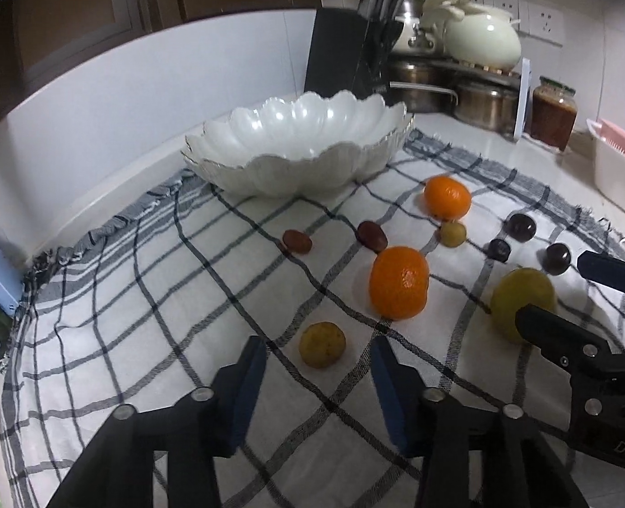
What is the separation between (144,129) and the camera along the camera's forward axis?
13.09 inches

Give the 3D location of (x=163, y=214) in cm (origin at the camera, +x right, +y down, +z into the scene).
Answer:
(-18.7, -5.1, 31.1)

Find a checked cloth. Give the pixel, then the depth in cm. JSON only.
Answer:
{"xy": [140, 326], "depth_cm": 18.9}

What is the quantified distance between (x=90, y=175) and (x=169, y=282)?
10.07 inches

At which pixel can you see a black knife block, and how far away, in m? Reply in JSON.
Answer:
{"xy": [348, 51], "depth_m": 0.343}

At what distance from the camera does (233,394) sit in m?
0.073

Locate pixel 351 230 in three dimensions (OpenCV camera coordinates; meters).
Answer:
(0.034, -0.021, 0.238)

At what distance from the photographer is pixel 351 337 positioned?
16.4cm

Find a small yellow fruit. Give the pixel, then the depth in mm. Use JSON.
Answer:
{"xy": [323, 344], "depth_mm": 145}

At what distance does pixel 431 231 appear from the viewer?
0.225 m

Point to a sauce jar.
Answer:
(553, 114)

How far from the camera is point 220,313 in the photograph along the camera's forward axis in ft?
0.623

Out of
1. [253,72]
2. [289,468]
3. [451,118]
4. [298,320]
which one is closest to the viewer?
[289,468]

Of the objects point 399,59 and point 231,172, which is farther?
point 399,59

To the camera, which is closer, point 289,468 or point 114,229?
point 289,468

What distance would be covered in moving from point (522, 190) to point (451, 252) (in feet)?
0.571

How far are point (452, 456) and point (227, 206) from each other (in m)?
0.300

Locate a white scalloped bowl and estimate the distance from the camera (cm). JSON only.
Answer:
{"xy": [275, 173], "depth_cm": 22.4}

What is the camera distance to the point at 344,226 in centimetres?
24.3

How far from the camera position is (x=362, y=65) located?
354 mm

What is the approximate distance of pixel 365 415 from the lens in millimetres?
127

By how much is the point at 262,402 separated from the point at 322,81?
473 mm
